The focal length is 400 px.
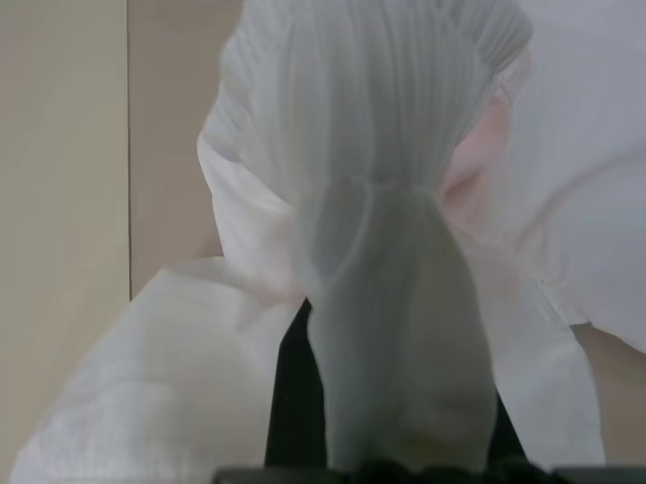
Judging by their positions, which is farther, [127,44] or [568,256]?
[127,44]

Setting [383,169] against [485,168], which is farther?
[485,168]

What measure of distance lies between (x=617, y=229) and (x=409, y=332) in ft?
0.302

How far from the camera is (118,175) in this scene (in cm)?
21.9

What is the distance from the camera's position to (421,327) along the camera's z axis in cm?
7.0

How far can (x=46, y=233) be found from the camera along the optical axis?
231 mm

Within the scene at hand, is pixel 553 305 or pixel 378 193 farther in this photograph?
pixel 553 305

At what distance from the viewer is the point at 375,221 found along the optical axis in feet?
0.234

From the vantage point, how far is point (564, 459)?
116 mm

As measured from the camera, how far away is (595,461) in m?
0.116

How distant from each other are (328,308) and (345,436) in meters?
0.021

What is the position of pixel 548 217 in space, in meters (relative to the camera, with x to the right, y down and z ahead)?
(0.071, -0.008, 0.123)

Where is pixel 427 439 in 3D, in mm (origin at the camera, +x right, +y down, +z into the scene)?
(17, 32, 65)

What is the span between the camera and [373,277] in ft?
0.227

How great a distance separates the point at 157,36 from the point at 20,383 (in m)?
0.211

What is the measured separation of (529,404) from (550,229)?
0.177ft

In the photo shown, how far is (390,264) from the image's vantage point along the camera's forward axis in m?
0.070

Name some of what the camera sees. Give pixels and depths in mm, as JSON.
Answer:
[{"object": "gathered cloth", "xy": [384, 202], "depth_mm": 72}]
